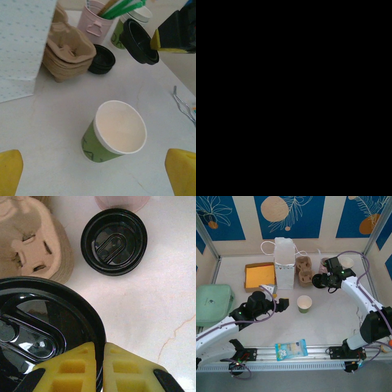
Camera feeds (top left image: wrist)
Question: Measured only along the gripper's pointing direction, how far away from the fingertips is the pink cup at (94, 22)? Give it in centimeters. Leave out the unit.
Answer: 38.7

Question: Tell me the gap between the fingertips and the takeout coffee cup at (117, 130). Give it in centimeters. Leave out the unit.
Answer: 19.4

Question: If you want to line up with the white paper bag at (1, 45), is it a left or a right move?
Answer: left

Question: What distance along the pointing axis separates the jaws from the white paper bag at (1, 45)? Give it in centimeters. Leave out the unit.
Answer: 14.7

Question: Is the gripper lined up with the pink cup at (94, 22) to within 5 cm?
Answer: No.

